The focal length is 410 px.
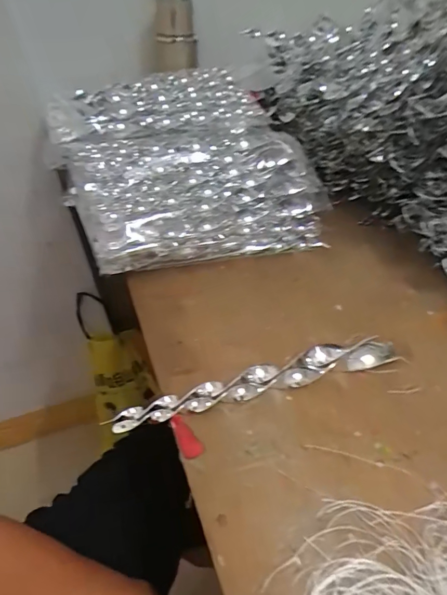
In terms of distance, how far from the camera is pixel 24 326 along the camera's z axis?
90.8 centimetres

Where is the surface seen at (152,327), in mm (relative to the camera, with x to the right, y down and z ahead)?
(-85, 36, 481)

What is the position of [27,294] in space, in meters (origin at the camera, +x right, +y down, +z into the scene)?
(-0.413, -0.006, 0.858)

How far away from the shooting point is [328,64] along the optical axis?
0.519 metres

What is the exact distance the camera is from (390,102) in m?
0.503

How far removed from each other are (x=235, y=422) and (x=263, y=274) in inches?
8.21

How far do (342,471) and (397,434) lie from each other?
0.212 ft

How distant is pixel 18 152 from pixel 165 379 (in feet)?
1.318

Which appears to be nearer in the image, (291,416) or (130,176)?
(291,416)

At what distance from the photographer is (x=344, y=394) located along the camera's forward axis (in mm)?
401

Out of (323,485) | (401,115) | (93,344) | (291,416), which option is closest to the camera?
(323,485)

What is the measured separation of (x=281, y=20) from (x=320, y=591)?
2.102ft

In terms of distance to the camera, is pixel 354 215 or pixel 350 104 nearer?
pixel 350 104

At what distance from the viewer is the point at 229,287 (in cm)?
51.4

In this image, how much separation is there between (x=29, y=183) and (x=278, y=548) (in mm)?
603

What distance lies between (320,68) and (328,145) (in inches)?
5.34

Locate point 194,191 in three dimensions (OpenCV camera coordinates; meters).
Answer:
(-0.035, -0.130, 0.496)

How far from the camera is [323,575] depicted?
0.961ft

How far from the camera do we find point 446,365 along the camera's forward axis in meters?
0.424

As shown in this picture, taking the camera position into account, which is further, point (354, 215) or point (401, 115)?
point (354, 215)

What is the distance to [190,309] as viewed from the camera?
1.630ft

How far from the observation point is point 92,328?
3.033ft

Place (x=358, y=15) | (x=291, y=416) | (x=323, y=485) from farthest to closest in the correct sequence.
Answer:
(x=358, y=15) → (x=291, y=416) → (x=323, y=485)
